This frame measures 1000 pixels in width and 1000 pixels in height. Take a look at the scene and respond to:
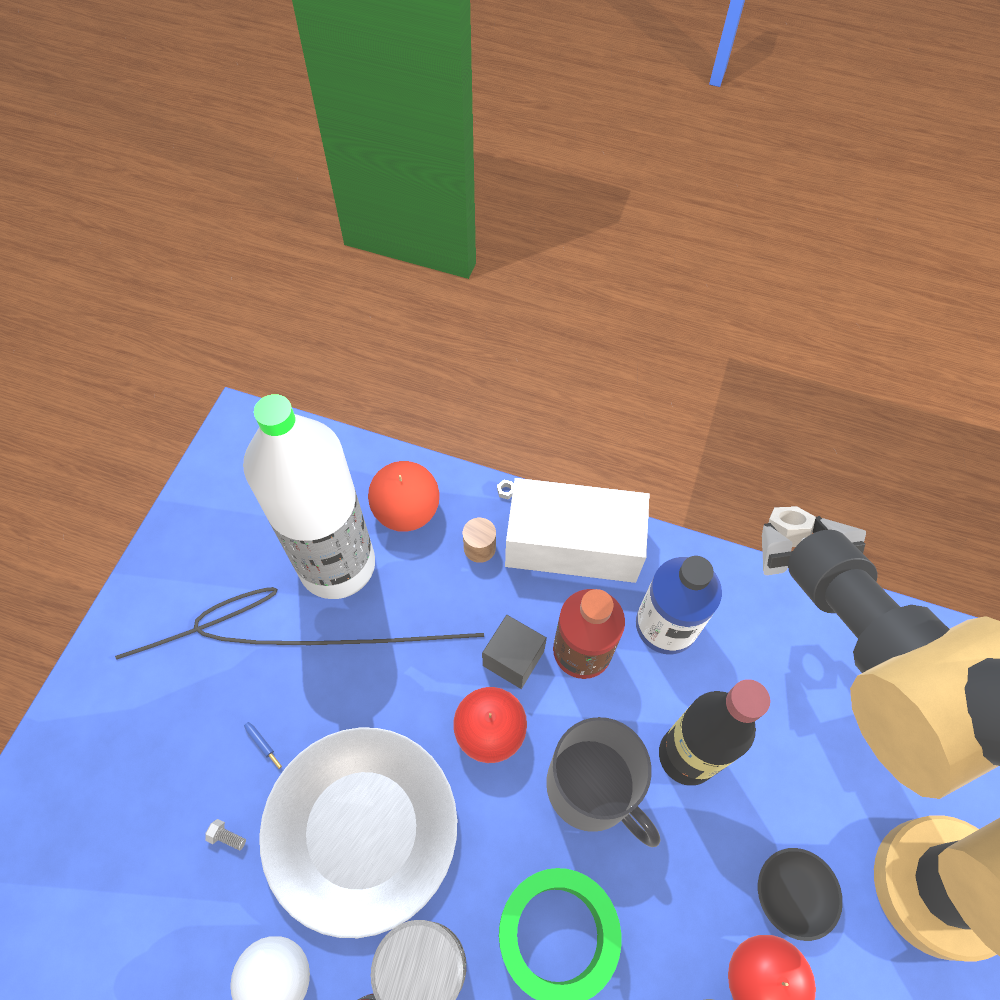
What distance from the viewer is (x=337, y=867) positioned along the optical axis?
0.792 m

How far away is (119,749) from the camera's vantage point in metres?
0.844

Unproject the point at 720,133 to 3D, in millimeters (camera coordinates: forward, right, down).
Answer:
(2341, 623, -1036)

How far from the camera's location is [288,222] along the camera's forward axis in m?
2.166

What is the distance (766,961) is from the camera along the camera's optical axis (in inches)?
27.82

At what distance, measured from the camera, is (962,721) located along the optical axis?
0.542 m

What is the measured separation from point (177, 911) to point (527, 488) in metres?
0.535

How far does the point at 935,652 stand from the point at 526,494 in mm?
440

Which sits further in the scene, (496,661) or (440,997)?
(496,661)

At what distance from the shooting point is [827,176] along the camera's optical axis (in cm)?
226.5

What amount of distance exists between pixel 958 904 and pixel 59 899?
0.796m

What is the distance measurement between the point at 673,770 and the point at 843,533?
0.281 m

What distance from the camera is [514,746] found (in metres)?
0.803

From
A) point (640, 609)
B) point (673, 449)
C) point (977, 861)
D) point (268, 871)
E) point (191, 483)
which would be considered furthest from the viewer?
point (673, 449)

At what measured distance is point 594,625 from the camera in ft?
2.566

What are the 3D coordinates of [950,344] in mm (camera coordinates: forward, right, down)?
(2001, 1088, -376)

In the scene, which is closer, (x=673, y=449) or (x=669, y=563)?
(x=669, y=563)
